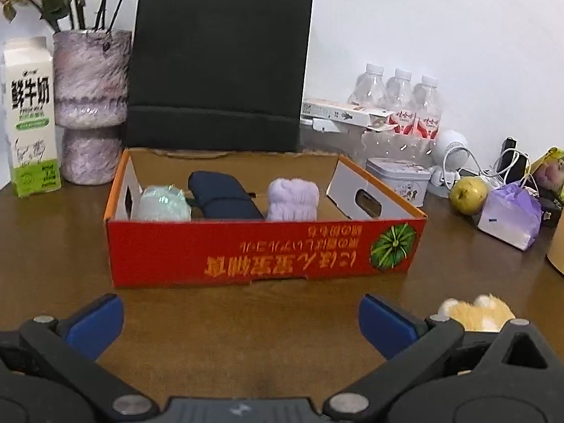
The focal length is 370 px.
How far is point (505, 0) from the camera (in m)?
0.575
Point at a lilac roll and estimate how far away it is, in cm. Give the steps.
Location: (292, 200)
Endpoints: (267, 199), (319, 201)
Span in the image = √((319 - 267)² + (201 - 199)²) = 52 px
Physical span ≈ 5.8 cm
Depth = focal length × physical span / span in the image = 370 × 5.8 / 52 = 41.3 cm
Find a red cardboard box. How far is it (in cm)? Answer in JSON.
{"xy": [263, 254], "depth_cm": 34.0}
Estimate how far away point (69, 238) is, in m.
0.398
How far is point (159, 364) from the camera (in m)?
0.251
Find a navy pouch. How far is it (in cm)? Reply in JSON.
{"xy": [223, 195], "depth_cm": 42.6}
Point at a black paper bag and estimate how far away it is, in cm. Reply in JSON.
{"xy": [219, 63], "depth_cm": 50.2}
